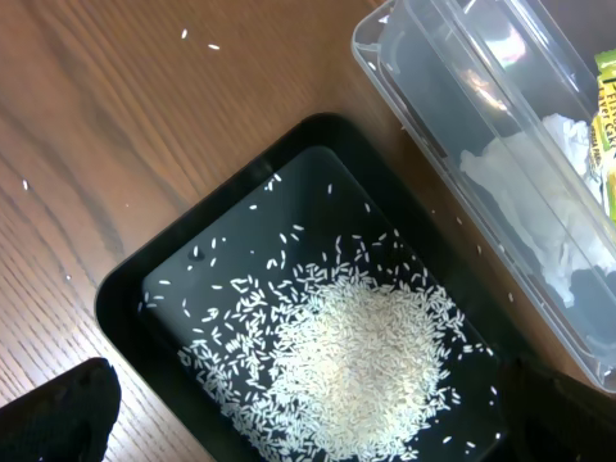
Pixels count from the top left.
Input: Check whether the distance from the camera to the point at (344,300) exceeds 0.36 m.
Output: No.
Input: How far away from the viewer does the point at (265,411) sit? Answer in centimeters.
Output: I'd estimate 27.4 cm.
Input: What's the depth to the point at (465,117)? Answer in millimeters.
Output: Estimated at 249 mm.
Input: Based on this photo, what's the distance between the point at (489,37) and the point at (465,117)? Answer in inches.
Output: Best guess: 4.3 in.
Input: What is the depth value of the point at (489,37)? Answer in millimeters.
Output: 314 mm.
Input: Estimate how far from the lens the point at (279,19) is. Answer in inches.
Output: It's about 11.4 in away.
